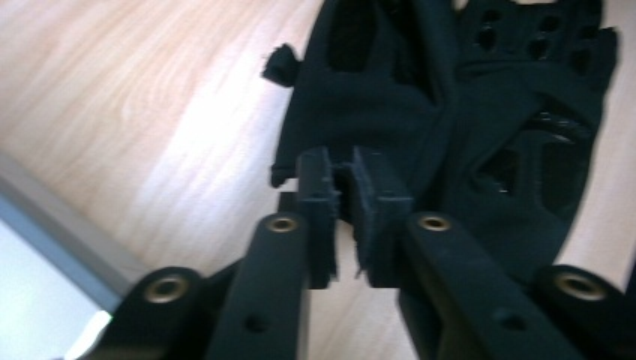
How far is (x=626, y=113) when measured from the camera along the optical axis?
0.199 metres

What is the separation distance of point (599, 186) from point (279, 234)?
0.201m

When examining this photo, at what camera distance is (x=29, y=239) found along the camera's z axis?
0.258ft

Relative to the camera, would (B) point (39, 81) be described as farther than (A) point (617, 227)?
Yes

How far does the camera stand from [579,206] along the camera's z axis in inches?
6.59

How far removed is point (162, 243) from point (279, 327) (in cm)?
13.7

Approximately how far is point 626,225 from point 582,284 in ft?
0.541

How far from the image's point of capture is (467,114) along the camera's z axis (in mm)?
180

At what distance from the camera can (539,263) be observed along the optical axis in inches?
5.99

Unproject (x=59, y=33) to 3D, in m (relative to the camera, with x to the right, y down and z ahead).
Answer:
(-0.169, -0.096, 0.212)

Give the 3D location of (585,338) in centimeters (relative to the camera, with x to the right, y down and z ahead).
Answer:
(4.2, 2.5, 5.0)

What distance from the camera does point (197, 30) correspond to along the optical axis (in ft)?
0.710

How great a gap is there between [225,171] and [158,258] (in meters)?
0.056

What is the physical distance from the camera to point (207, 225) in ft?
0.558

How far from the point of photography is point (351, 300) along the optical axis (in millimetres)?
159

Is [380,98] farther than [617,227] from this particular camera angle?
No

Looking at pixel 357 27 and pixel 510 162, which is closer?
pixel 357 27
